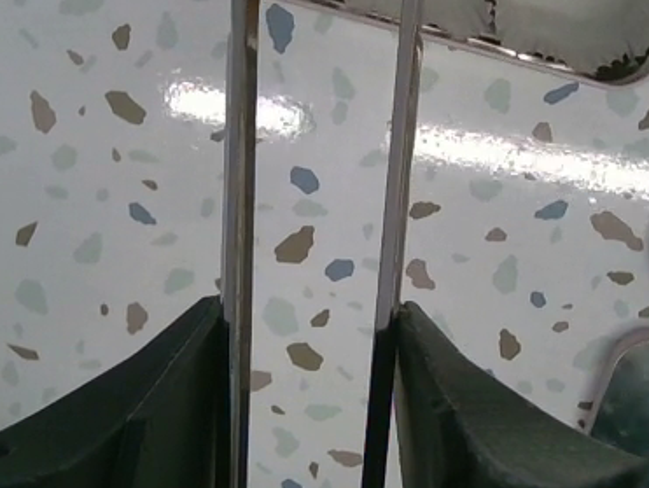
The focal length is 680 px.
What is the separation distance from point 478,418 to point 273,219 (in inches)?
10.45

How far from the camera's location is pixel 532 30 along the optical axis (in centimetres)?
28.1

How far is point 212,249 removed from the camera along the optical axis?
0.355 m

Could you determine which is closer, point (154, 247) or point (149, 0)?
point (149, 0)

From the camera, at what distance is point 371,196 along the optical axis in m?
0.332

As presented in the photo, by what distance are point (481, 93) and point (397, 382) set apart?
210 millimetres

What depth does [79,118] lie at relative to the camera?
1.085ft

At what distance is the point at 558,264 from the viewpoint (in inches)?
13.30

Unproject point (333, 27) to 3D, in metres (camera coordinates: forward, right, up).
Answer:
(0.299, 0.004, 0.097)

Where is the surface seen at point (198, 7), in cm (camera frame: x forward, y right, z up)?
(30.1, -5.6, 10.6)

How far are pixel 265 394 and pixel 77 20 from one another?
0.220m

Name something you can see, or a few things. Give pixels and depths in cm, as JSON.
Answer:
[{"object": "compartment box", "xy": [476, 46], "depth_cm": 26.2}]

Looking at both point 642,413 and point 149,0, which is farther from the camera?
point 642,413

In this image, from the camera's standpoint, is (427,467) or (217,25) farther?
(217,25)

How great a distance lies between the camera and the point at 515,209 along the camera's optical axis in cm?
32.7

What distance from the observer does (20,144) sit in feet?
1.116

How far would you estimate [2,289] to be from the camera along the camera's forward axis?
0.380 m

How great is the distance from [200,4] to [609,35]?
17.7 centimetres
